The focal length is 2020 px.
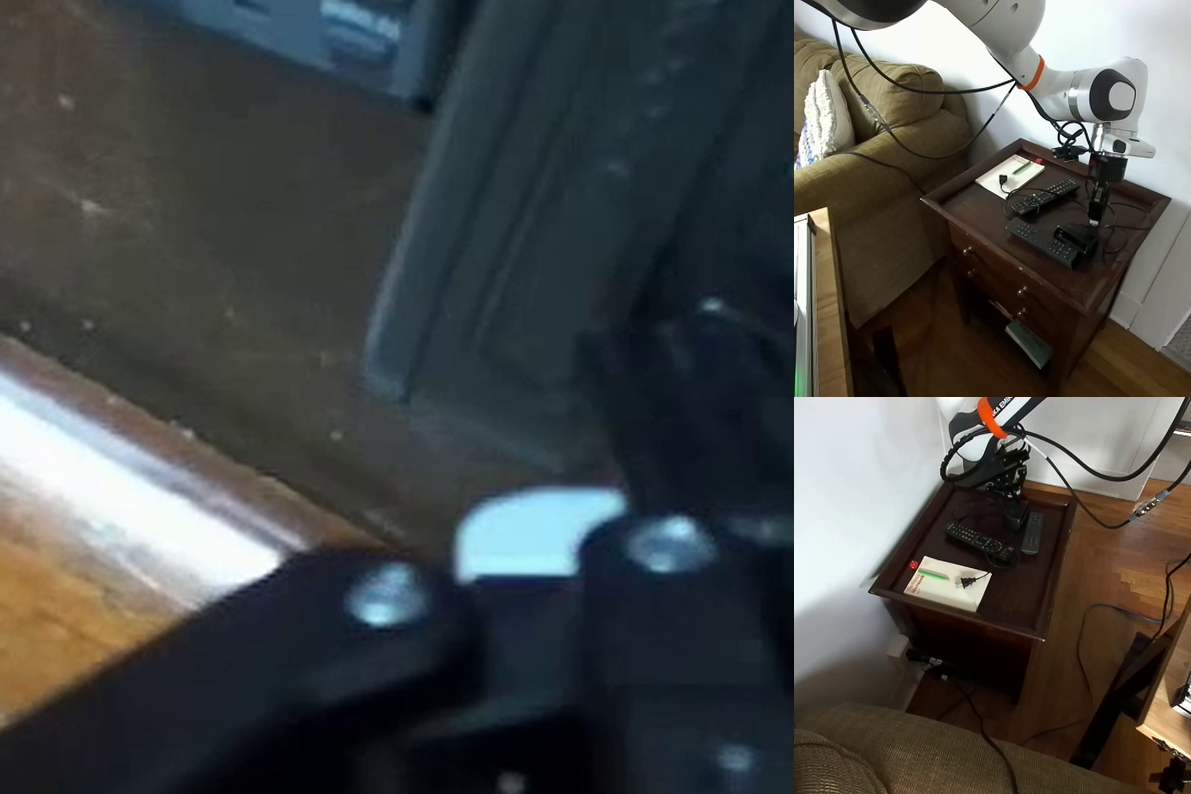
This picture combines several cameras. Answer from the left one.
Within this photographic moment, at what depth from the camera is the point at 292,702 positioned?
0.362 feet

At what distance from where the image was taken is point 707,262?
0.168 metres

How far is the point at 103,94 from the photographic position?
0.239 m

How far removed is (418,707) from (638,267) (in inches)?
2.50

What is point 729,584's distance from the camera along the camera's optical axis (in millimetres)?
124

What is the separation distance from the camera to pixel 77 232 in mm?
250

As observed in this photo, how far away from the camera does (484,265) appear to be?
179 mm

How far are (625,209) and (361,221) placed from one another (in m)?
0.065

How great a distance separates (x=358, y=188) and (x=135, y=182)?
31mm

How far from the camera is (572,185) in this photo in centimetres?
17.0

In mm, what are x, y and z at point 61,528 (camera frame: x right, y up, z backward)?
(-41, -16, -247)

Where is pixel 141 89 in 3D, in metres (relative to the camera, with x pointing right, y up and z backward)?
(-0.030, 0.037, -0.235)

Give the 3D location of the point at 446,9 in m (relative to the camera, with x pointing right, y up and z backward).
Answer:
(0.005, 0.038, -0.193)

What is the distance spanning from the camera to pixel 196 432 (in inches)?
10.03

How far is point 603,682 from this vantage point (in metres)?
0.108
